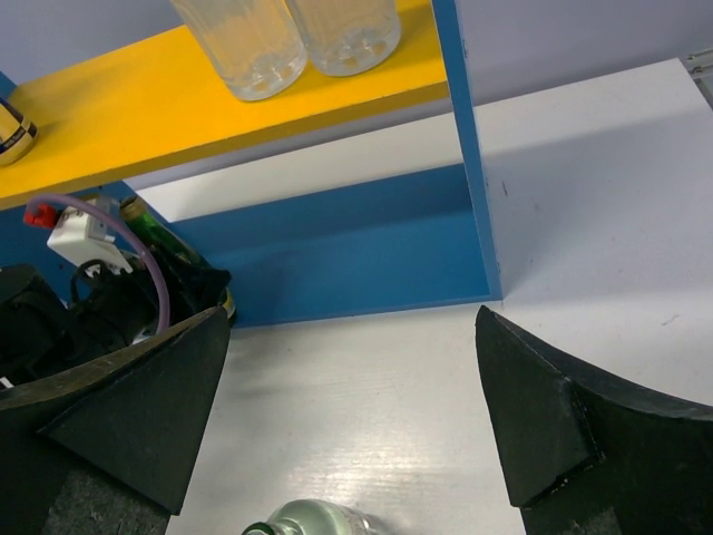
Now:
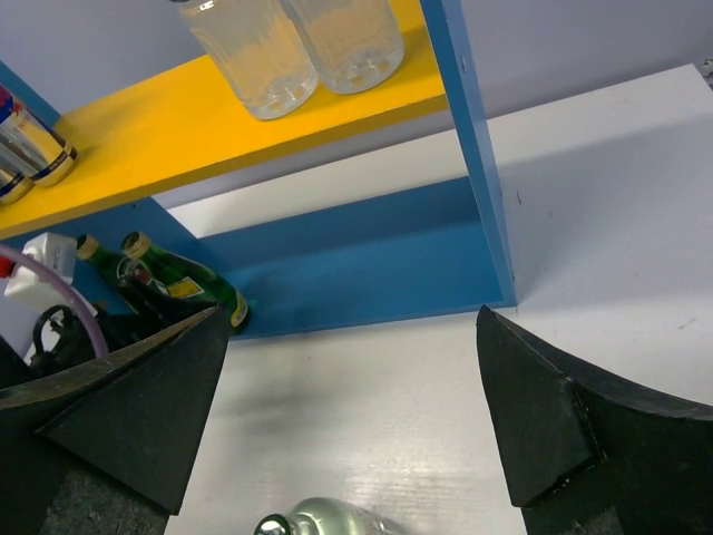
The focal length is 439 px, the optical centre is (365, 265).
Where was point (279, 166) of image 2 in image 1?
[257, 148]
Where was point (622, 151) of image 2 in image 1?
[608, 144]
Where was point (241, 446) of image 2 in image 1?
[218, 441]
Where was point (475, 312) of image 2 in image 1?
[462, 307]
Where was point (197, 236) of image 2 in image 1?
[169, 220]
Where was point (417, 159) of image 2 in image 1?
[401, 146]
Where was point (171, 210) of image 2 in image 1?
[139, 191]
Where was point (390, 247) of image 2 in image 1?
[374, 237]
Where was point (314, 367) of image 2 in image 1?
[295, 359]
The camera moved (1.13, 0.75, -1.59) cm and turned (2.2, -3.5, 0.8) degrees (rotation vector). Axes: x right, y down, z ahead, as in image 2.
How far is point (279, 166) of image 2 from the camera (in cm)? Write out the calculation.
Match in image 1: (257, 148)
Lens distortion: small
Without the rotation = (257, 148) rotated by (-2.2, 3.5, -0.8) degrees = (284, 169)
Parallax in x = 284 - 279 = 5 px, too small to triangulate
Depth ~ 75.8 cm
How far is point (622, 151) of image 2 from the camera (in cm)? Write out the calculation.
Match in image 1: (608, 144)
Lens distortion: small
Without the rotation = (608, 144) rotated by (-2.2, 3.5, -0.8) degrees = (640, 154)
Parallax in x = 640 - 622 = 18 px
Pixels from centre = 640 - 365 = 275 px
Depth = (focal length * move right - pixels from centre * move ahead) / parallax = (439 * 1.13 - 275 * (-1.59)) / 18 = (496.07 - (-437.25)) / 18 = 933.32 / 18 = 51.9 cm
